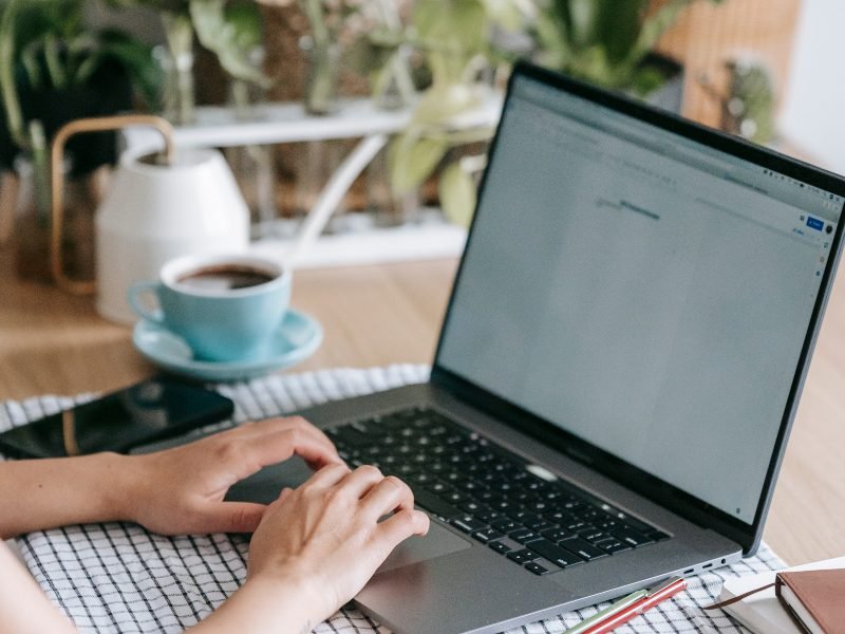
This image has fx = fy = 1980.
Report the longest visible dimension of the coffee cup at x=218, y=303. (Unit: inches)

about 4.9 inches

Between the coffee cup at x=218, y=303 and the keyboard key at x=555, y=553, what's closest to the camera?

the keyboard key

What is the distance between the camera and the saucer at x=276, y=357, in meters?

about 1.566 meters

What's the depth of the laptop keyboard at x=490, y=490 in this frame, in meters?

about 1.346 meters

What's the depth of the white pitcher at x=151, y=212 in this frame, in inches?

about 64.5 inches

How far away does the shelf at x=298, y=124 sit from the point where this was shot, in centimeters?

about 175.9 centimeters

